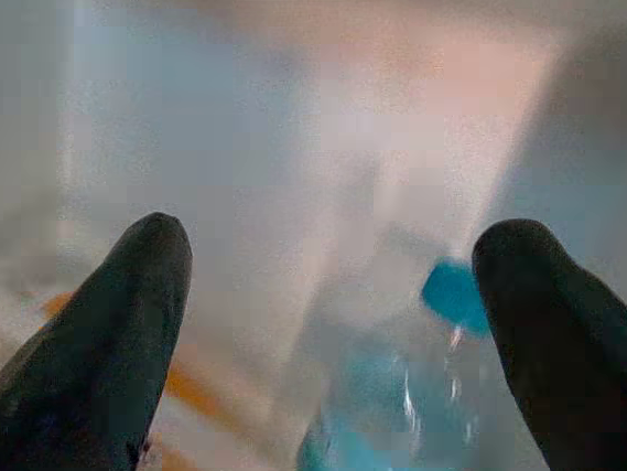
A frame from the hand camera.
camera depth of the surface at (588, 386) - 2.6 in
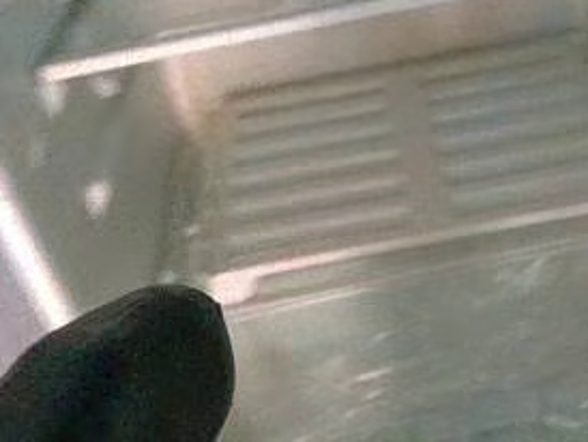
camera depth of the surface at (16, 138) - 17.1 in
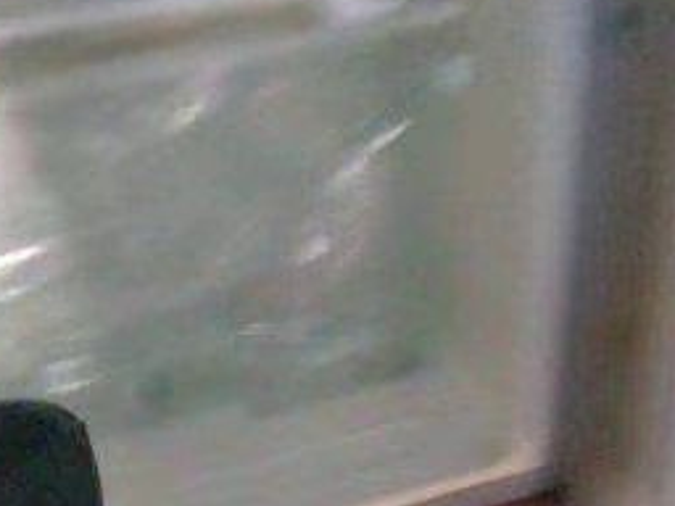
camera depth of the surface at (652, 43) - 15.5 in
